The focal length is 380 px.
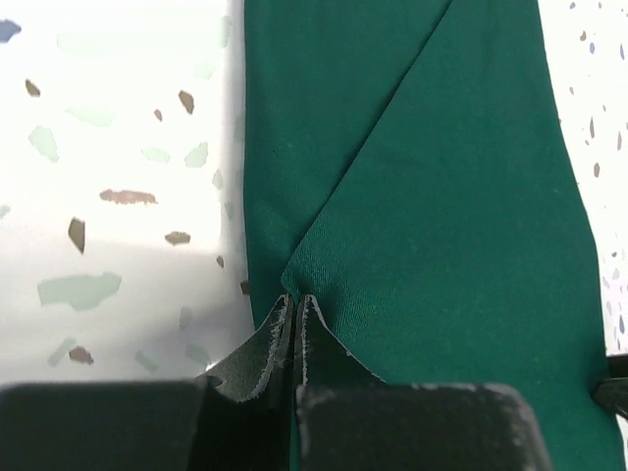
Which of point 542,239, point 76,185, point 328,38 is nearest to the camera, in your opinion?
point 76,185

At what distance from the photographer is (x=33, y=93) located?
13.5 cm

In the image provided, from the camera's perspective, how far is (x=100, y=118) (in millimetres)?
146

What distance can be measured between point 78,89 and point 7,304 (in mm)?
81

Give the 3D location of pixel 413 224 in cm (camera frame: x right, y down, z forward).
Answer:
(5.4, -0.8, 22.2)

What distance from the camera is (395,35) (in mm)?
232

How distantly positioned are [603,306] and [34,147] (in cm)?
48.4

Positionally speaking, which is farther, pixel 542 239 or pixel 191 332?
pixel 542 239

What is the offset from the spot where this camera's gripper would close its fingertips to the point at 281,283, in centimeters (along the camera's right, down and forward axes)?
(-1.0, -0.4, 2.5)

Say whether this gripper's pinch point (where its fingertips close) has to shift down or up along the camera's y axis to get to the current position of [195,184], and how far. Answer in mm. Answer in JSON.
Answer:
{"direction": "up", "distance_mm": 48}

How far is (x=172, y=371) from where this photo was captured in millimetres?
155

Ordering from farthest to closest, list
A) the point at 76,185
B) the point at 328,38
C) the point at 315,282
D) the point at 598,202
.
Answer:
1. the point at 598,202
2. the point at 328,38
3. the point at 315,282
4. the point at 76,185

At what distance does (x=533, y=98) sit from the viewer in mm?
308

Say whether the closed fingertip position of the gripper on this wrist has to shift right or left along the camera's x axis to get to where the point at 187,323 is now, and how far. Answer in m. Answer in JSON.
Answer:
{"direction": "left", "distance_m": 0.047}

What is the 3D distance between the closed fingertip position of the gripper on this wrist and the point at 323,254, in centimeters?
4.4

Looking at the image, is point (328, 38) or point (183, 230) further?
point (328, 38)

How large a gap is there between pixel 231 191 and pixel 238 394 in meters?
0.123

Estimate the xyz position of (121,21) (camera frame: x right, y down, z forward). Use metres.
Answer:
(-0.080, -0.087, 0.152)

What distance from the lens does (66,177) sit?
0.138 m

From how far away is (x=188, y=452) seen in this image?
0.099ft

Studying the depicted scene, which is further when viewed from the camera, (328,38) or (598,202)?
(598,202)

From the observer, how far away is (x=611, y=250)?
1.356 feet

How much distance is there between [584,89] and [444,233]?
30.0 cm

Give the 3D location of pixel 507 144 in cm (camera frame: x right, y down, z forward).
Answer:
(13.8, -6.9, 28.0)

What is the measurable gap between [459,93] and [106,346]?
0.251 metres

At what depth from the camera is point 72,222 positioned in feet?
0.456

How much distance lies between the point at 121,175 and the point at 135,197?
10 millimetres
